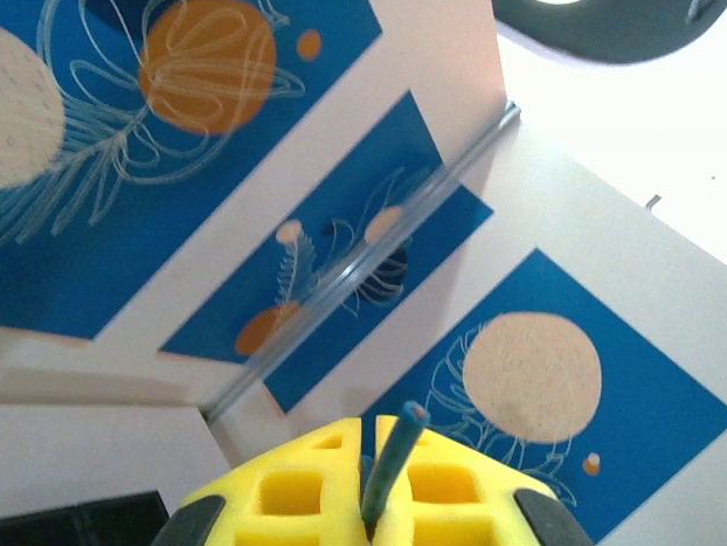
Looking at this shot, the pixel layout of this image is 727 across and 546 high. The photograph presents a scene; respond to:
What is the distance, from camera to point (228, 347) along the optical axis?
0.93m

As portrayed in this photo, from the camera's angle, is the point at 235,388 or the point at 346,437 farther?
the point at 235,388

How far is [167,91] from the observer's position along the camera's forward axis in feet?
1.64

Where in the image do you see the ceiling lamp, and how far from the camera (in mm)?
[618, 33], 1880 mm

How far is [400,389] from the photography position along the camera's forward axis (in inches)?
36.08

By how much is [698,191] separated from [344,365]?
166.2cm

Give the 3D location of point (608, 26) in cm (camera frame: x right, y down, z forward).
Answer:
(102.1, -102.8, 189.8)

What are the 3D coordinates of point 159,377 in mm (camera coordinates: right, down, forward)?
(-378, 193, 847)

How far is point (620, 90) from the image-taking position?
186.2 cm

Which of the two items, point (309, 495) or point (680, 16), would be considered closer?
point (309, 495)

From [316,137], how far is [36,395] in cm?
57.1

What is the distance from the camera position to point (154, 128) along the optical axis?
20.36 inches

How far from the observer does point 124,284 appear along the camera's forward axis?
2.121ft

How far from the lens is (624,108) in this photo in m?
1.85

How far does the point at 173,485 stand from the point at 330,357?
377mm

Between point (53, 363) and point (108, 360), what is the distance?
0.08 metres

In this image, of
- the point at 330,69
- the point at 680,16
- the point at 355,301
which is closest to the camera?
the point at 330,69

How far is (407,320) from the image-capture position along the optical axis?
94.9cm
